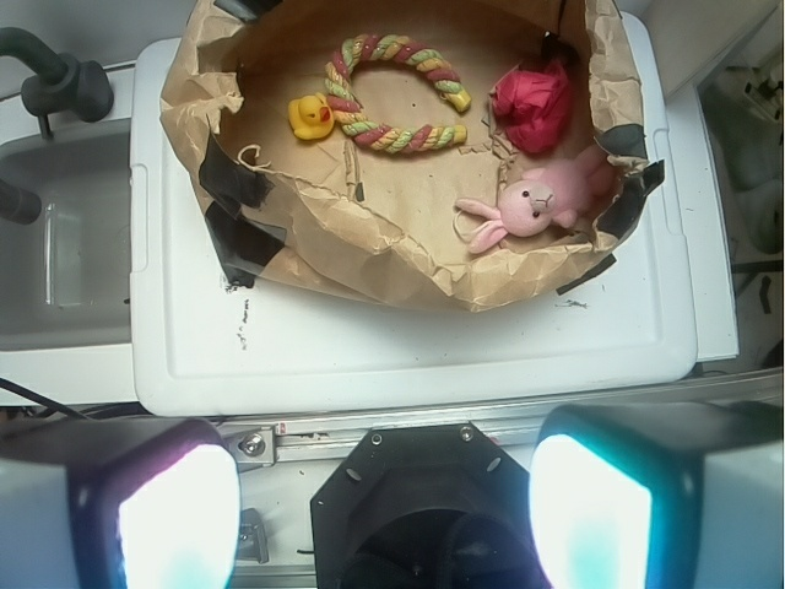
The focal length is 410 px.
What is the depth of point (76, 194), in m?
0.30
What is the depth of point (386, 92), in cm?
30.0
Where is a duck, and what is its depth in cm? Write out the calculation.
Position in the image: (309, 117)
Endpoints: (290, 122), (333, 113)
Size in pixels = sqrt((333 - 290)^2 + (122 - 113)^2) = 44 px
True size: about 3.2 cm
Distance = focal length * true size / size in pixels = 410 * 3.2 / 44 = 29.8 cm
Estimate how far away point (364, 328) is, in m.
0.28
